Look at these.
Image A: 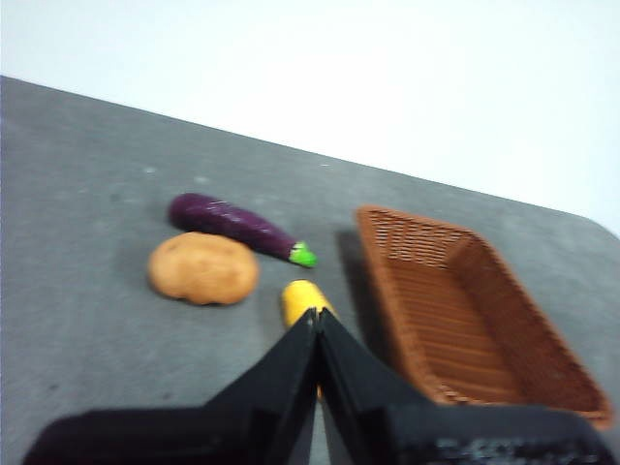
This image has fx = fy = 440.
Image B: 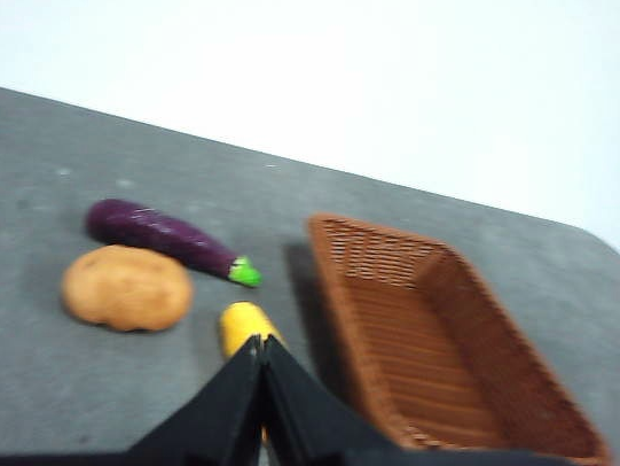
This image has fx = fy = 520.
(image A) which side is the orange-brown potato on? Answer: left
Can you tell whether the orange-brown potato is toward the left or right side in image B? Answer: left
